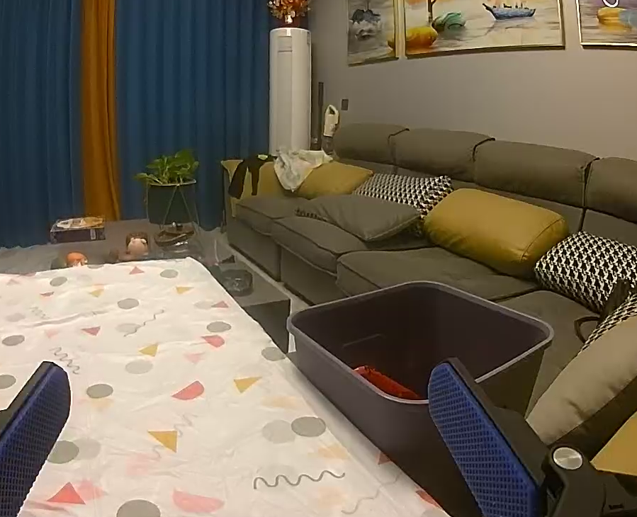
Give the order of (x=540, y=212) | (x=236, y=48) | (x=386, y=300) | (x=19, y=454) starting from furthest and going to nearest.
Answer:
(x=236, y=48), (x=540, y=212), (x=386, y=300), (x=19, y=454)

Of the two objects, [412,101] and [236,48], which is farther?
[236,48]

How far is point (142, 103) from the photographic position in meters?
3.077

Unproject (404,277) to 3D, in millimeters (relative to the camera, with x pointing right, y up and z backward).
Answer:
(315, -71, -1587)

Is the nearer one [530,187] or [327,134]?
[530,187]

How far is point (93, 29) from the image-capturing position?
2.710 meters

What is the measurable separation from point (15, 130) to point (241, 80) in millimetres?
1897

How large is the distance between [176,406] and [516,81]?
2.254 metres

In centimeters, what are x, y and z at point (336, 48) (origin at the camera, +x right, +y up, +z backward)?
(19.2, 170.7, -330.6)

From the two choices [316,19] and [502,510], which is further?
[316,19]

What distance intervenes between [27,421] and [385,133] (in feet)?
9.330

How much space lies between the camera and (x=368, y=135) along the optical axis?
290.1cm

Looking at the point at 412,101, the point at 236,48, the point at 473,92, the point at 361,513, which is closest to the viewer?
the point at 361,513

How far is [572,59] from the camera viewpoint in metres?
1.677

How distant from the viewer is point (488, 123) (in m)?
2.210

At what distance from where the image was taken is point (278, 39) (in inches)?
128.85

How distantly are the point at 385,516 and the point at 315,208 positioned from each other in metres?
2.131

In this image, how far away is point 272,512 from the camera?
0.281 meters

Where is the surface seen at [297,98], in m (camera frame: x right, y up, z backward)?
(-0.140, 1.295, -3.389)

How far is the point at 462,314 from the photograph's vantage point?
21.24 inches

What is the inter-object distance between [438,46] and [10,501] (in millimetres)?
2820

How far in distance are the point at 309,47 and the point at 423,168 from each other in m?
1.668

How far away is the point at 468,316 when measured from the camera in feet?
1.737
